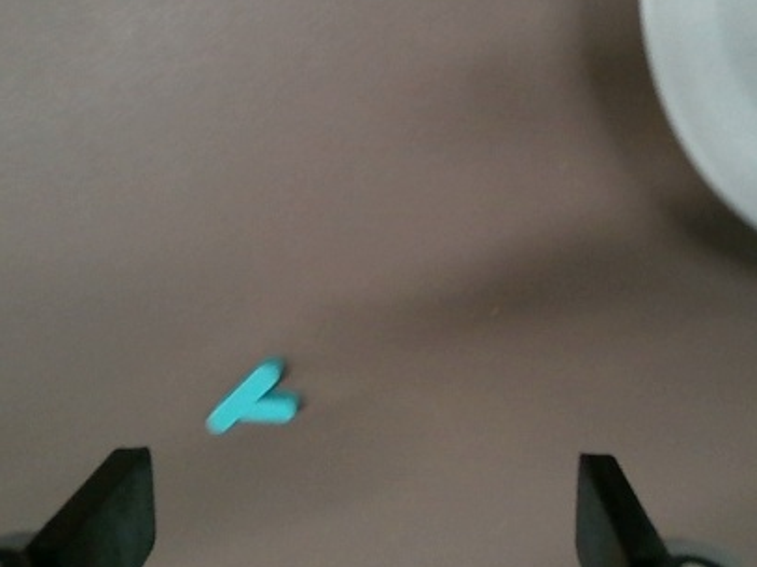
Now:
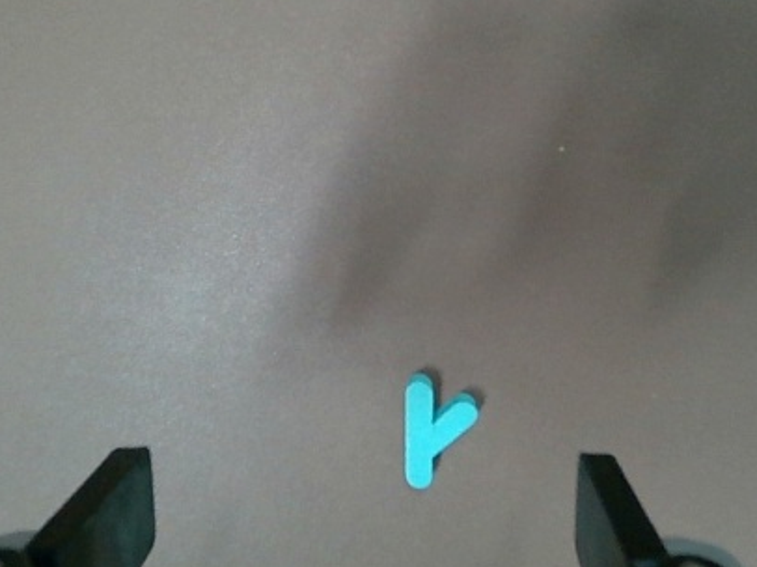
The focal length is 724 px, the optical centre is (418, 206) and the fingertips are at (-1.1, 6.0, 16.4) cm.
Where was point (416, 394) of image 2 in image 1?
[261, 375]
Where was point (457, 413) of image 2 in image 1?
[278, 405]
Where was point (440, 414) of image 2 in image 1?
[265, 399]
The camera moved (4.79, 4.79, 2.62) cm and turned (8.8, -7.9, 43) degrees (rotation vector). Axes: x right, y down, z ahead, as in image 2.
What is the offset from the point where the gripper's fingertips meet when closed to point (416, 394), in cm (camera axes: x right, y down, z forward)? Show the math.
In image 1: (261, 375)
Lens distortion: small
Without the rotation = (261, 375) rotated by (-8.8, 7.9, -43) degrees = (553, 516)
Disparity in x = 553 - 416 = 137 px
Pixels from centre = 553 - 418 = 135 px
Depth = (focal length * move right - pixels from centre * move ahead) / disparity = (724 * 4.79 - 135 * 2.62) / 137 = (3467.96 - 353.7) / 137 = 3114.26 / 137 = 22.7 cm
Right of the camera = (x - centre x) * depth / focal length = (416 - 418) * 22.7 / 724 = -0.1 cm
Down from the camera = (y - centre y) * depth / focal length = (394 - 206) * 22.7 / 724 = 5.9 cm
From the fingertips = (right, down, depth) - fingertips = (-0.1, 5.9, 22.7) - (-1.1, 6.0, 16.4) = (1.0, -0.1, 6.3) cm
Would the fingertips close on that exact spot? no
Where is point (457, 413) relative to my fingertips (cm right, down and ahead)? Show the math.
In image 1: (278, 405)
Lens distortion: small
Without the rotation = (278, 405) rotated by (-8.8, 7.9, -43) degrees = (589, 529)
Disparity in x = 589 - 457 = 132 px
Pixels from centre = 589 - 418 = 171 px
Depth = (focal length * move right - pixels from centre * move ahead) / disparity = (724 * 4.79 - 171 * 2.62) / 132 = (3467.96 - 448.02) / 132 = 3019.94 / 132 = 22.9 cm
Right of the camera = (x - centre x) * depth / focal length = (457 - 418) * 22.9 / 724 = 1.2 cm
Down from the camera = (y - centre y) * depth / focal length = (413 - 206) * 22.9 / 724 = 6.5 cm
From the fingertips = (right, down, depth) - fingertips = (1.2, 6.5, 22.9) - (-1.1, 6.0, 16.4) = (2.3, 0.5, 6.5) cm
Would the fingertips close on that exact spot? no
